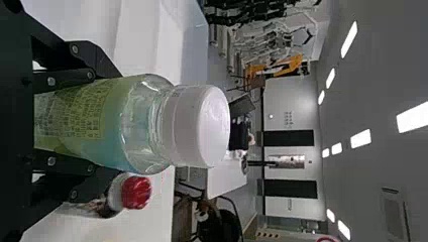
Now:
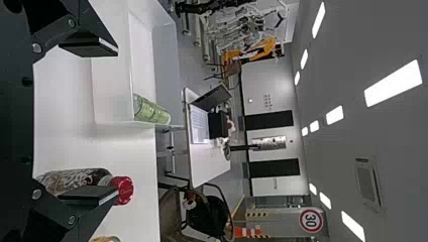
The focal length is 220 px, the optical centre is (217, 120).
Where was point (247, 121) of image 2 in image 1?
[266, 137]
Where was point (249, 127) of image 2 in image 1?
[267, 143]
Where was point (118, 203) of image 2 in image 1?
[133, 206]
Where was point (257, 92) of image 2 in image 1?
[279, 108]
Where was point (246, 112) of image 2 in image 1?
[266, 128]
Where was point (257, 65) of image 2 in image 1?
[281, 81]
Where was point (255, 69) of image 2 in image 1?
[279, 85]
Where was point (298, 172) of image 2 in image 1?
[315, 196]
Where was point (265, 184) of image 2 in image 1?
[280, 203]
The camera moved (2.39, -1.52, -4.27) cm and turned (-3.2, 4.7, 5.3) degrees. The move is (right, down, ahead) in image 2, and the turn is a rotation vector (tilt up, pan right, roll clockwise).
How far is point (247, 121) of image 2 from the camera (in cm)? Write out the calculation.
Match in image 1: (266, 137)
Lens distortion: small
Without the rotation = (266, 137) rotated by (3.2, -4.7, -5.3) degrees = (248, 121)
Shift in x = 248 - 247 = 1 px, too small to triangulate
Depth by eye ≈ 671.0 cm
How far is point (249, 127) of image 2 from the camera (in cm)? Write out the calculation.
Match in image 1: (267, 143)
Lens distortion: small
Without the rotation = (267, 143) rotated by (3.2, -4.7, -5.3) degrees = (250, 127)
Shift in x = 250 - 249 = 1 px, too small to triangulate
Depth by eye ≈ 669.4 cm
